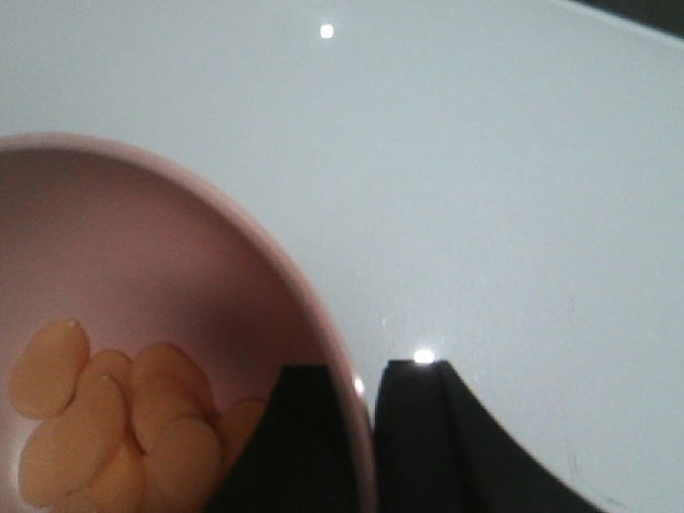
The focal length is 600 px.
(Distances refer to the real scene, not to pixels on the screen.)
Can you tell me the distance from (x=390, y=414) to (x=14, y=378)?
0.351 ft

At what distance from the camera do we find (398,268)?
0.37 m

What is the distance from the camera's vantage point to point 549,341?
343 millimetres

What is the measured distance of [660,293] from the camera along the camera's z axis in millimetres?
362

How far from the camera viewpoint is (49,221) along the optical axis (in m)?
0.14

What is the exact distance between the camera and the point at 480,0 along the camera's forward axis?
0.55m

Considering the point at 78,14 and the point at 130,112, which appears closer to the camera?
the point at 130,112

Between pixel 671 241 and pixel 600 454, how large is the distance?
159mm

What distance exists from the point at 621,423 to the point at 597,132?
22.9 centimetres

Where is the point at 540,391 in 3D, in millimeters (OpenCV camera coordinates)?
(107, 72, 324)

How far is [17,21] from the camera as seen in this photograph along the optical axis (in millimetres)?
533

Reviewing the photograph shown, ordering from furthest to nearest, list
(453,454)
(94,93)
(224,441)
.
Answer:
(94,93), (224,441), (453,454)

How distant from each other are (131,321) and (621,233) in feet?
1.09

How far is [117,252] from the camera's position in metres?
0.15

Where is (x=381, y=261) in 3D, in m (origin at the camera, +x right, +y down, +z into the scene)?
(0.025, 0.003, 0.376)

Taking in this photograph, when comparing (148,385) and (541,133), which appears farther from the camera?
(541,133)

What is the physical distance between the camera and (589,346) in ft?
1.12

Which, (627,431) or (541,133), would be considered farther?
(541,133)

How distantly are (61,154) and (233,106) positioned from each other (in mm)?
353

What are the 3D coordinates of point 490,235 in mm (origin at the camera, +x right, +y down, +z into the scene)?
(97, -14, 389)

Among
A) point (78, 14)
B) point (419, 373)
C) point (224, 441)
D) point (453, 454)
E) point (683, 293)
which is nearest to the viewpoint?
point (453, 454)

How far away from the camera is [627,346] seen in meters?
0.34

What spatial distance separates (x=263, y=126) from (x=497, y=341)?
23.5 centimetres
